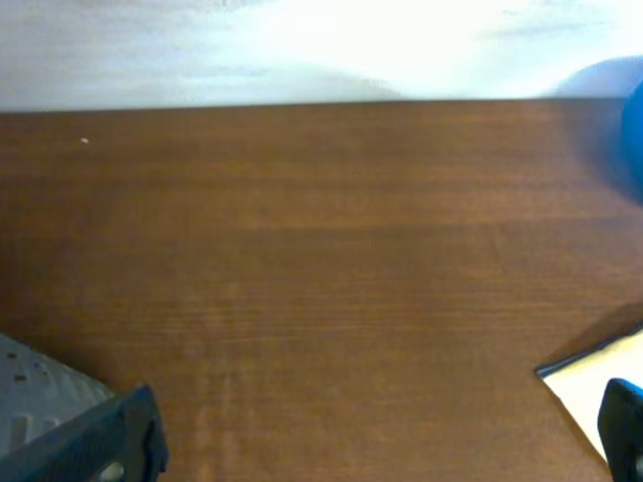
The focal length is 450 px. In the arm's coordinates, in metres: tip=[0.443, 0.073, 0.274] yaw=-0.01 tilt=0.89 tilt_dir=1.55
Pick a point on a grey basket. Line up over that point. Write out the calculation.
Grey basket: pixel (13, 393)
Spot straight below the gripper: (377, 443)
Offset right in the picture ≈ -0.179 m
Offset up in the picture ≈ 0.016 m
Picture right, in the arm's axes = (cos(yaw), sin(yaw)) = (cos(-0.01), sin(-0.01)) = (1.000, -0.010)
Picture up, in the arm's axes = (-sin(yaw), cos(yaw)) = (0.010, 1.000)
Move = offset right * picture right + offset up * picture up = -0.179 * (1.000, -0.010) + 0.016 * (0.010, 1.000) = (-0.179, 0.018) m
Goal = tip + move = (0.443, 0.073) + (-0.179, 0.018) = (0.264, 0.091) m
Length of the move = sqrt((-0.179)^2 + 0.018^2) = 0.180 m
Lined up already (within 0.02 m)? 0.180 >= 0.02, so no
